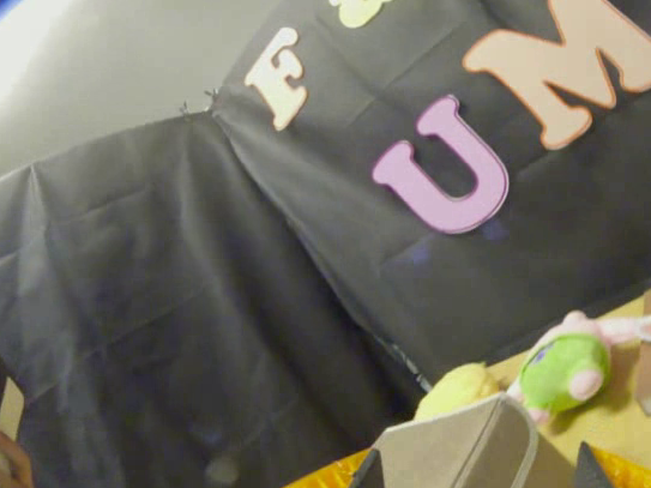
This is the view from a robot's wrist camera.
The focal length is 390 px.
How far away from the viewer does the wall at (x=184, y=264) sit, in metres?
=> Looks like 1.052 m.
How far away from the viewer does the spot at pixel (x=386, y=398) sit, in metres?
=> Looks like 1.008 m.
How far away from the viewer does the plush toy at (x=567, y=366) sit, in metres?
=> Looks like 0.396 m.
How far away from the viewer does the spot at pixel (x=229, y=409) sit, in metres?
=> Looks like 0.846 m.
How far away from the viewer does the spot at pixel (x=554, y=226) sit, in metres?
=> Looks like 0.730 m.
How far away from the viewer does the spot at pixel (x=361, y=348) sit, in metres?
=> Looks like 1.091 m.
